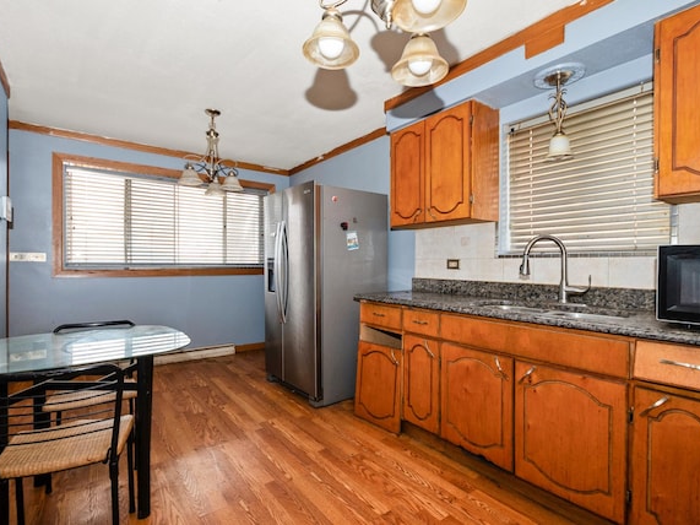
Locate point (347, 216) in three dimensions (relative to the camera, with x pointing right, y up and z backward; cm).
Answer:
(-2, 39, -305)

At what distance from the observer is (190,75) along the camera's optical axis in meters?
2.47

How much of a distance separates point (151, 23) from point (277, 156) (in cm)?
240

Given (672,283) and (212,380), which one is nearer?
(672,283)

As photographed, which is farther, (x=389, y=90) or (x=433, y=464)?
(x=389, y=90)

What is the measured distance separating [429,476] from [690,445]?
3.77ft

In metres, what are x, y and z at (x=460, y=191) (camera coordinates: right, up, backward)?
(0.73, 0.47, -2.41)

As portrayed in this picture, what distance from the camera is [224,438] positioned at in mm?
2377

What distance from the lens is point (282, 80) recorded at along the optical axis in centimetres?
256

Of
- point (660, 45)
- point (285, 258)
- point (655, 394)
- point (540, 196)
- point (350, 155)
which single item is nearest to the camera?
point (655, 394)

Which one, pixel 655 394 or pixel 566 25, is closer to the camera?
pixel 655 394

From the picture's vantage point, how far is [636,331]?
4.56 ft

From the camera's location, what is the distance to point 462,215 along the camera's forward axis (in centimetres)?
240

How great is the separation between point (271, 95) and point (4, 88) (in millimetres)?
1900

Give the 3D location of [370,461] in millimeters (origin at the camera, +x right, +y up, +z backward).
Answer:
(121, -1167, -2116)

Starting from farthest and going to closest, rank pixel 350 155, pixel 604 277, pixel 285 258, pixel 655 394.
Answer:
pixel 350 155 → pixel 285 258 → pixel 604 277 → pixel 655 394

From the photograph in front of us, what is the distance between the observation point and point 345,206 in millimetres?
3027

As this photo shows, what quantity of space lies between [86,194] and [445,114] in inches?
140

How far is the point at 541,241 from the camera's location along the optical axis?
2.35 metres

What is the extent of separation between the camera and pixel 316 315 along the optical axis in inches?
115

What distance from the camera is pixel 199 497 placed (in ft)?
5.87

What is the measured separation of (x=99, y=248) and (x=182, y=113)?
1722mm

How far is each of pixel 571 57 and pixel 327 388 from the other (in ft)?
8.91
